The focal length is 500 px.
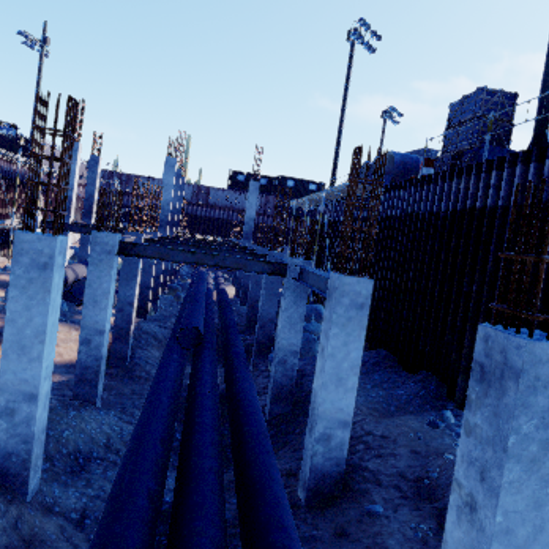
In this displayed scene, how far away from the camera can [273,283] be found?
1829 centimetres

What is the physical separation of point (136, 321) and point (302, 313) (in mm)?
10815

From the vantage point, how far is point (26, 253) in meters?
7.65

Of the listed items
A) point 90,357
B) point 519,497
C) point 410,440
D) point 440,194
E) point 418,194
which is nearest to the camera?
point 519,497

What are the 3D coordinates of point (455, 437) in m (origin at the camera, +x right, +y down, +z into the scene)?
(3.76, 3.39, 10.38)

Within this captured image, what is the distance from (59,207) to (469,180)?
1043cm

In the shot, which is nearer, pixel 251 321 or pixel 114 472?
pixel 114 472

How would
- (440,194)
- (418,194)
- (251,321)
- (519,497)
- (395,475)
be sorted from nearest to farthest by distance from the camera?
1. (519,497)
2. (395,475)
3. (440,194)
4. (418,194)
5. (251,321)

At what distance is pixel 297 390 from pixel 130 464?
869cm

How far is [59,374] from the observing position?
16458mm

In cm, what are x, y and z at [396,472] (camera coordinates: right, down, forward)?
(219, 353, 896)

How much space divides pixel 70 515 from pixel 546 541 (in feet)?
25.2

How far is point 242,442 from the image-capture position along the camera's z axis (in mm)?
8212

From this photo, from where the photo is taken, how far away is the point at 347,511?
8001mm

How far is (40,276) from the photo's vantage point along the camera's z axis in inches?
304

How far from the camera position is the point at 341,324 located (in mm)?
8361

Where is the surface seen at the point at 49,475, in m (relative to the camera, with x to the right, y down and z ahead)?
(-4.25, 3.82, 9.72)

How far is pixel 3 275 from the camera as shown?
2627cm

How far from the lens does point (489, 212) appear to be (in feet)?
40.0

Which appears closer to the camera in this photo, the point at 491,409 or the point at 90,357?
the point at 491,409

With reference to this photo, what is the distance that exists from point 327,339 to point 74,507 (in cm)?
519

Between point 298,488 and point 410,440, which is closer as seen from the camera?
point 298,488

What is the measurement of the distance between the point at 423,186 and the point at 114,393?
11711 mm
